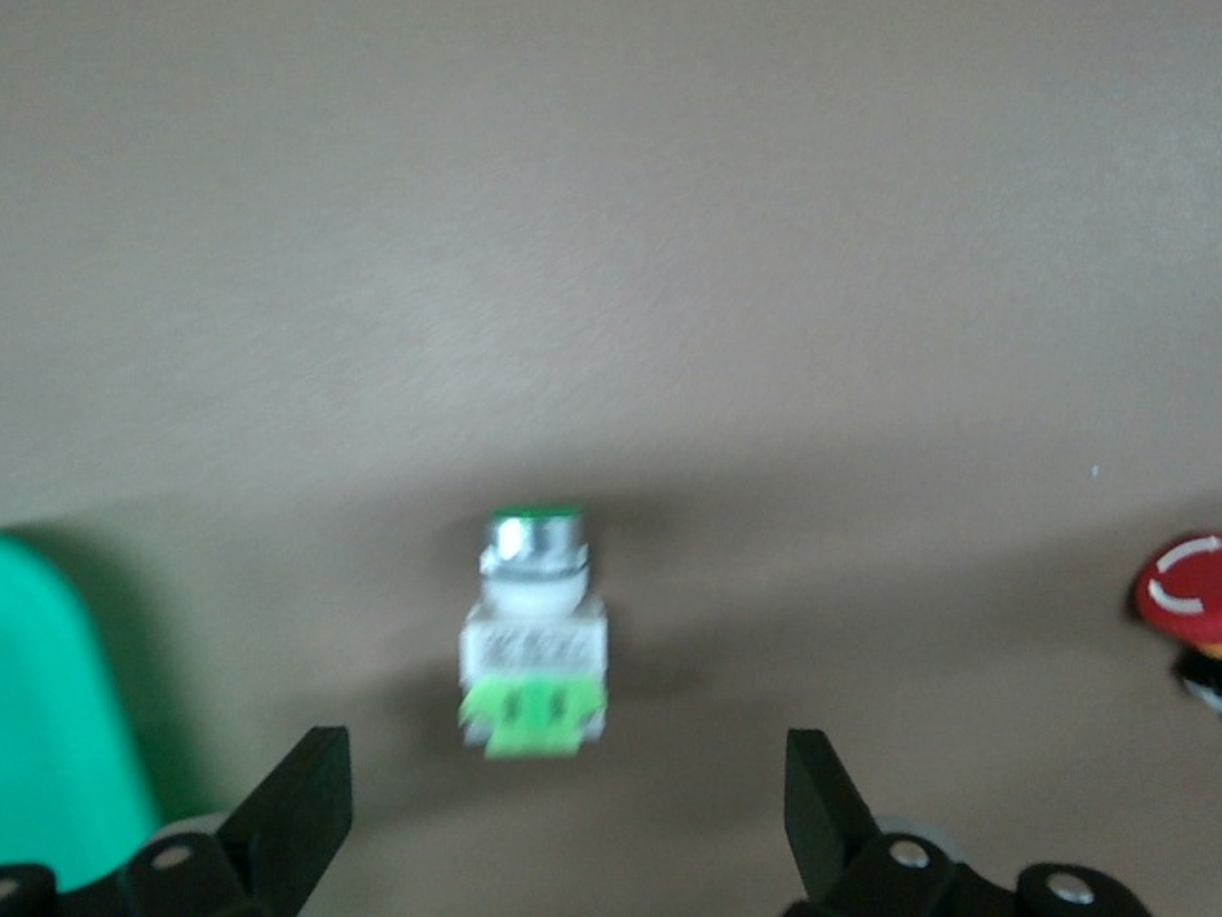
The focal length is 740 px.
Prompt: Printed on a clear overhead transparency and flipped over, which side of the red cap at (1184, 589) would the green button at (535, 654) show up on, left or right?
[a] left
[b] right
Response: b

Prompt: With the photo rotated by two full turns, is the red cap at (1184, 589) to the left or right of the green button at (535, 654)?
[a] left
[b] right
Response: b

